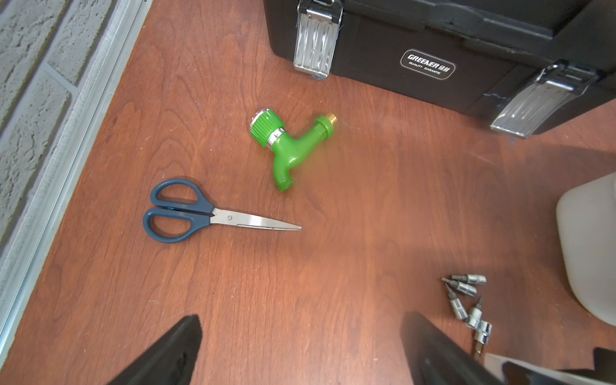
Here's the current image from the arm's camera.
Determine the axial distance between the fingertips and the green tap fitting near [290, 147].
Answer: 18.0 cm
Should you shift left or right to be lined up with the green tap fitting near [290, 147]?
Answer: left
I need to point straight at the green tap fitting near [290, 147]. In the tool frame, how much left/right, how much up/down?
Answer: left 1.5 cm / up 2.6 cm
